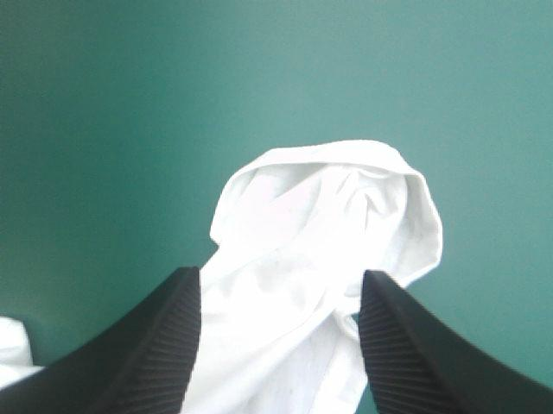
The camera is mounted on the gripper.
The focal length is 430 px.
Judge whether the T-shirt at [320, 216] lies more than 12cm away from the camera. Yep.
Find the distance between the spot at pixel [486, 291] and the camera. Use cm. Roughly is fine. 21cm.
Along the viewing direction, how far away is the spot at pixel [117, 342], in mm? 80mm.
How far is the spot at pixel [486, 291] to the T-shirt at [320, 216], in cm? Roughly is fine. 9cm.
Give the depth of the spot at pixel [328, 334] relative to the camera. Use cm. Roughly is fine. 22cm.
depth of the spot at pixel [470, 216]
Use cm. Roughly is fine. 21cm.
